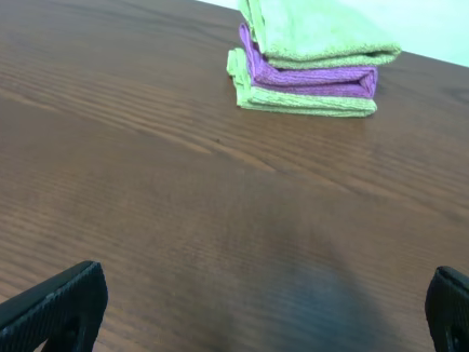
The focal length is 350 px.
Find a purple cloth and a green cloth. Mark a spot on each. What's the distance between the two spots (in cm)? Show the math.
Purple cloth: pixel (349, 81), depth: about 37.5 cm
Green cloth: pixel (312, 34), depth: about 35.2 cm
Offset in the image plane: about 6.0 cm
Depth offset = 37.5 - 35.2 = 2.3 cm
Straight-line distance = sqrt(offset in the image plane^2 + depth offset^2) = sqrt(6.0^2 + 2.3^2) = 6.4 cm
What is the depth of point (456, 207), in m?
0.327
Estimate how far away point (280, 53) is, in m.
0.331
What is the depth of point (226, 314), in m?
0.225
